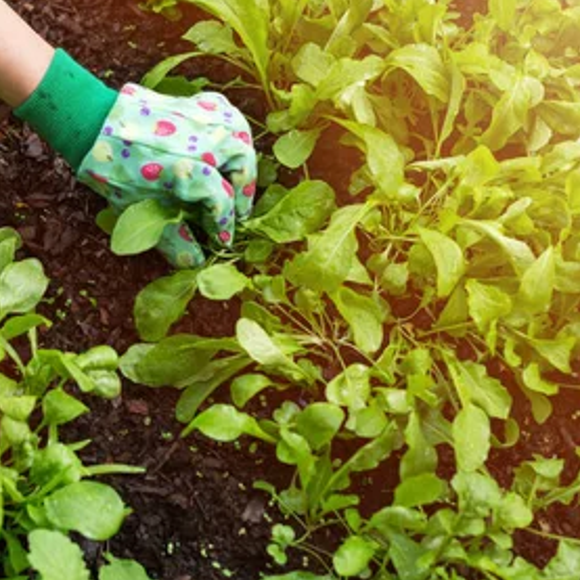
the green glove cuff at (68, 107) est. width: 0.08 meters.
